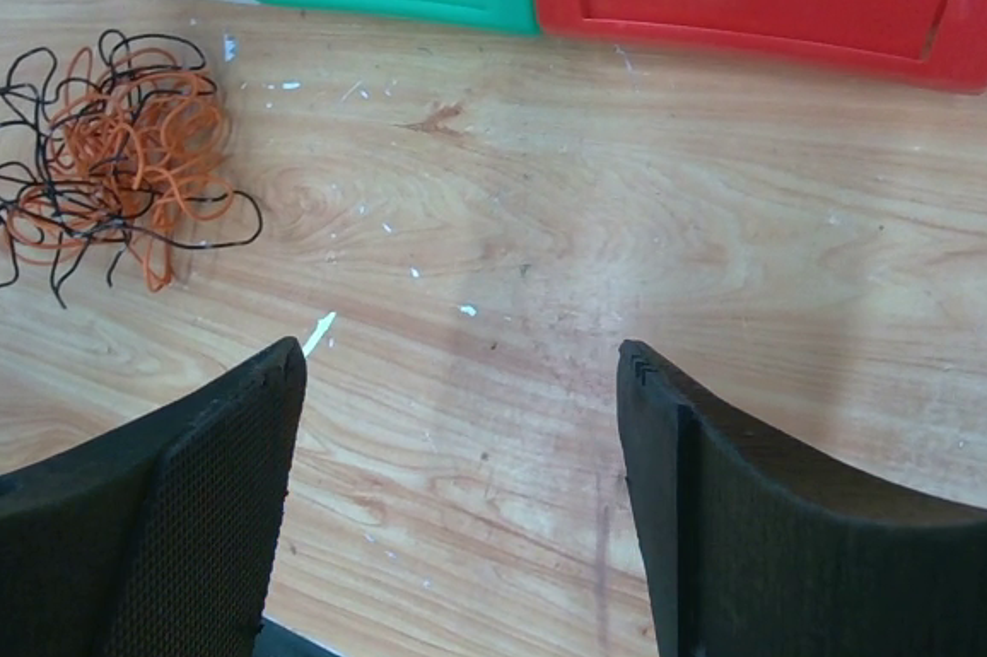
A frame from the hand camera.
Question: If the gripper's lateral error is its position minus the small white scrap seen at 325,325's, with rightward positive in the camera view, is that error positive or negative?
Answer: Positive

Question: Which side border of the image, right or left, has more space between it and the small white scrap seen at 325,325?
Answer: Right

